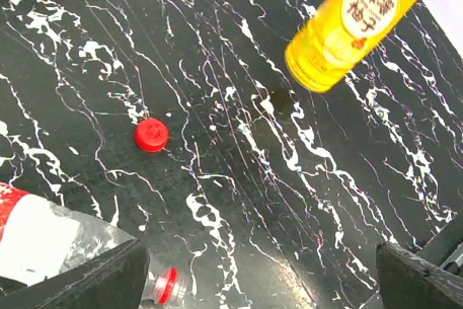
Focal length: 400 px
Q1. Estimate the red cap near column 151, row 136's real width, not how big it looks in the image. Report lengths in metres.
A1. 0.03 m

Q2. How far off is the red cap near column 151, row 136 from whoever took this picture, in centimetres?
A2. 39 cm

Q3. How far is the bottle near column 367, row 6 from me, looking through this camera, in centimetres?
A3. 36 cm

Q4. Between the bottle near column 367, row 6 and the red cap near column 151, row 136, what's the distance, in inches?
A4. 9 in

